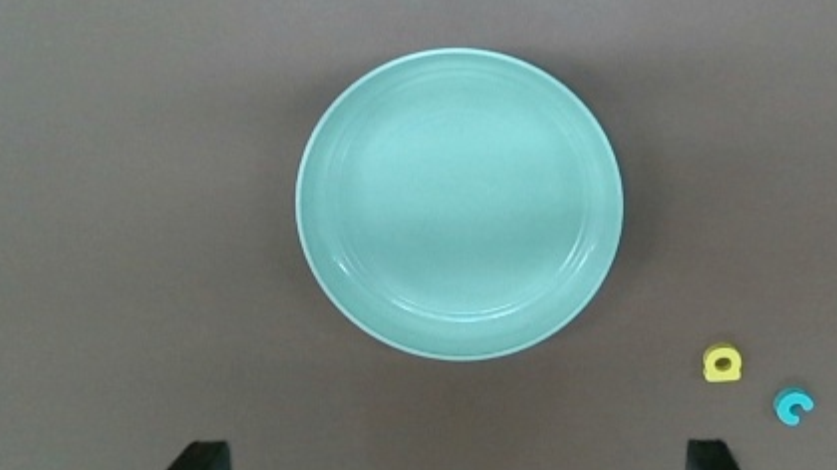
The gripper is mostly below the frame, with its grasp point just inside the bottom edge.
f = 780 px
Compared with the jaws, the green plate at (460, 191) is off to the left.
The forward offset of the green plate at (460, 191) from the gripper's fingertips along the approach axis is 33 cm.
